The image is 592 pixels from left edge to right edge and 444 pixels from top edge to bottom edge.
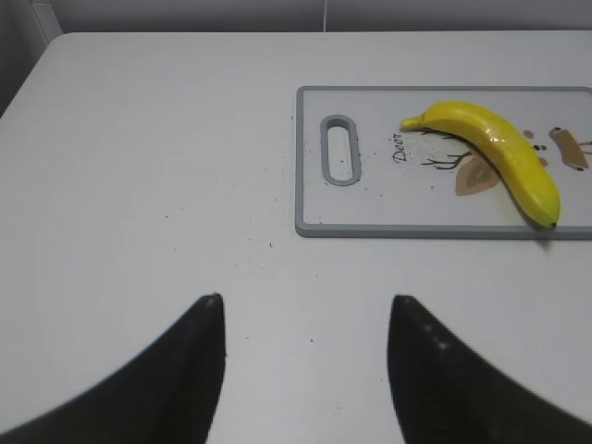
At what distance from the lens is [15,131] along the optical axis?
520 millimetres

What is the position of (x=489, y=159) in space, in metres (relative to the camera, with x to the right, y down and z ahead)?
(0.195, -0.050, 0.465)

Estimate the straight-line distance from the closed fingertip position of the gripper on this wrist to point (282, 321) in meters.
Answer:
0.256

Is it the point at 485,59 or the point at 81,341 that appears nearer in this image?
the point at 81,341

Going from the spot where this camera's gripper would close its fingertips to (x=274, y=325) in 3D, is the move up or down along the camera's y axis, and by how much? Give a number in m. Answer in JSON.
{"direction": "down", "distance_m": 0.062}

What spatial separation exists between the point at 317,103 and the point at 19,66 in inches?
18.26

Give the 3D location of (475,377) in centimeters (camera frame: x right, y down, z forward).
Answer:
(3.1, 2.9, 8.0)

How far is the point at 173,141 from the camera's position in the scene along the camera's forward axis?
50.7 cm

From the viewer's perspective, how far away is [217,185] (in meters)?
0.464

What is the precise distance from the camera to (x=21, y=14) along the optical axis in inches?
26.10

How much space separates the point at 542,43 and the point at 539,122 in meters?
0.187

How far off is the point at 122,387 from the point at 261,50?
60.4 centimetres

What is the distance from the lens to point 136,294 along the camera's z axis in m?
0.385

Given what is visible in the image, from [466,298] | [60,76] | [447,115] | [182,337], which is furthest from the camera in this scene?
[60,76]

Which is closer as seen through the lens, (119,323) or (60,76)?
(119,323)

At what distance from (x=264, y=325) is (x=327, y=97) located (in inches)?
11.88

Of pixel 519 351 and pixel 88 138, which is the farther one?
pixel 88 138

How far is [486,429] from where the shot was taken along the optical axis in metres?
0.064

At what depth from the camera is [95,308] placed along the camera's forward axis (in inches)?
14.82

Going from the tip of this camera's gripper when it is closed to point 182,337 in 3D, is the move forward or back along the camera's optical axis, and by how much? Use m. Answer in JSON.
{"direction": "back", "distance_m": 0.027}

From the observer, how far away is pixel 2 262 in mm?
406

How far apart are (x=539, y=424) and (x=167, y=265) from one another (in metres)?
0.370

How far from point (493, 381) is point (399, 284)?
0.318 m

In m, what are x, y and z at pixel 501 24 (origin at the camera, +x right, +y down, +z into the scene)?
(0.304, -0.275, 0.685)

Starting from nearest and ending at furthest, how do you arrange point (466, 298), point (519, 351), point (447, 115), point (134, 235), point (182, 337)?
point (182, 337), point (519, 351), point (466, 298), point (134, 235), point (447, 115)

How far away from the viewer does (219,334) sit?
0.111m

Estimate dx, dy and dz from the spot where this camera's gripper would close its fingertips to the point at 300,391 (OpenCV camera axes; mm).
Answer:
(-1, 101, 213)
